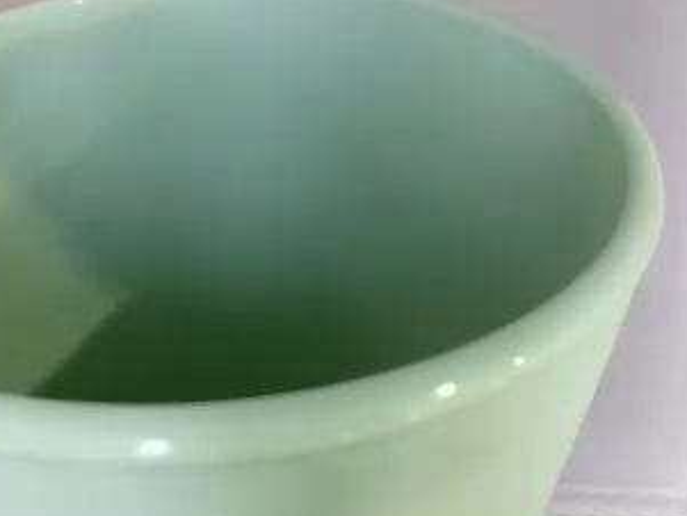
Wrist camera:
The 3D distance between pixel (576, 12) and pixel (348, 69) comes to 0.193 m.
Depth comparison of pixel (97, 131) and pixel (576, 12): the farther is pixel (576, 12).
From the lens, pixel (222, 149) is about 0.125 m away.
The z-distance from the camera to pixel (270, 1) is 0.116 m.
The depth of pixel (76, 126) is 0.116 m.
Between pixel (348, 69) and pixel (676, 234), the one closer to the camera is pixel (348, 69).
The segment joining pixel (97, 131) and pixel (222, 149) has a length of 0.019 m.
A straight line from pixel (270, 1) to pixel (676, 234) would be 0.223 m long.
